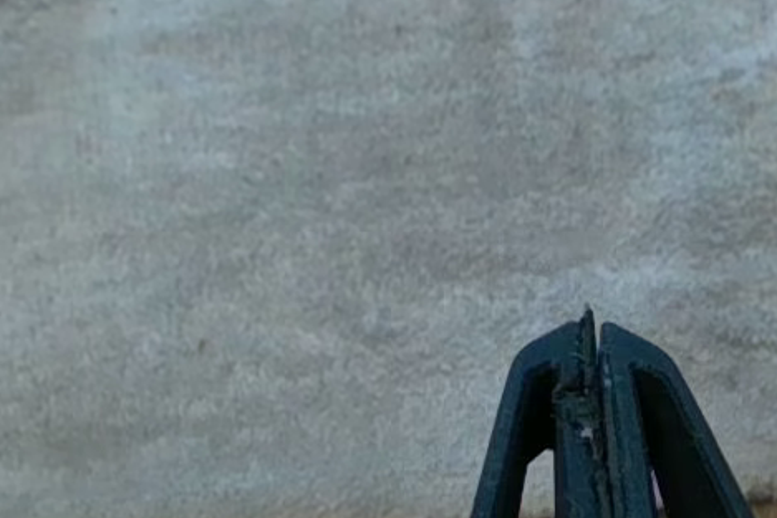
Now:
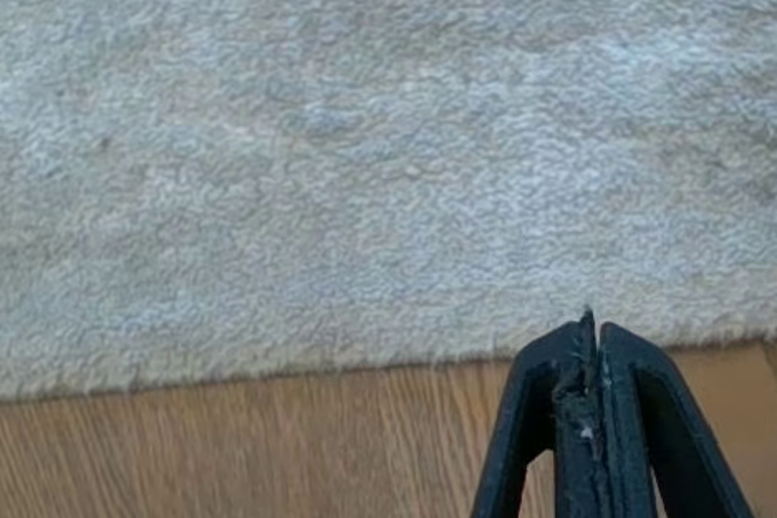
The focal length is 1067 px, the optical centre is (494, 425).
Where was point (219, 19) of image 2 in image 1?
[300, 251]
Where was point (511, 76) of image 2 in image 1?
[525, 294]
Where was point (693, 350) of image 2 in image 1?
hidden
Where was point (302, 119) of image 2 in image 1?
[360, 327]
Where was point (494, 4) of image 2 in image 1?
[512, 242]
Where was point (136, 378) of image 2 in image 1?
out of view
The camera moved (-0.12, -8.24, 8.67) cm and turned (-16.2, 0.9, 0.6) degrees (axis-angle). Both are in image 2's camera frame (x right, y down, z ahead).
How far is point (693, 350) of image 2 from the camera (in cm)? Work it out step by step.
In image 1: hidden, so can't triangulate
Estimated depth ≈ 50.7 cm
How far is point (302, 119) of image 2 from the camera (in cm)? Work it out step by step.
In image 1: (360, 327)
Lens distortion: small
Without the rotation = (360, 327) rotated by (16.2, -0.9, -0.6) degrees = (330, 7)
Parallax in y = 7 - 119 = -112 px
Pixels from centre = 7 - 425 = -418 px
Depth = (focal length × move down - pixels from centre × move ahead) / parallax = (1067 × (-8.24) - (-418) × 8.67) / (-112) = (-8792.08 - (-3624.06)) / (-112) = -5168.02 / (-112) = 46.1 cm
